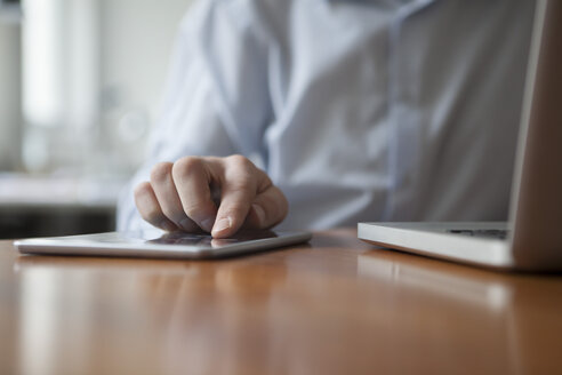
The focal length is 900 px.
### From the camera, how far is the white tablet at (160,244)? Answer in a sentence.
The white tablet at (160,244) has a depth from the camera of 69.3 cm.

